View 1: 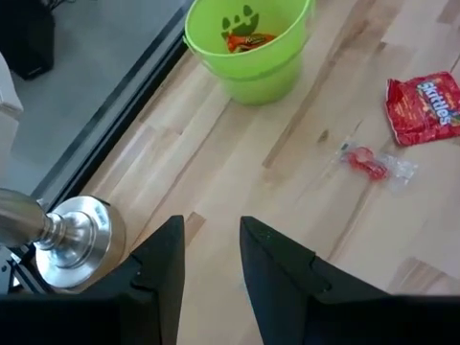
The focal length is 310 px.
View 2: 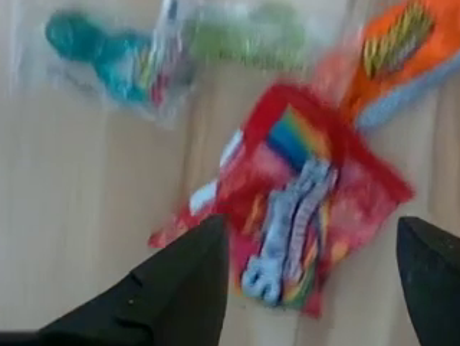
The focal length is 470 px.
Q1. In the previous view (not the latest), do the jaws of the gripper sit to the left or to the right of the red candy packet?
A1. left

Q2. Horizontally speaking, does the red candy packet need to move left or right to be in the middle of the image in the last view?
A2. left

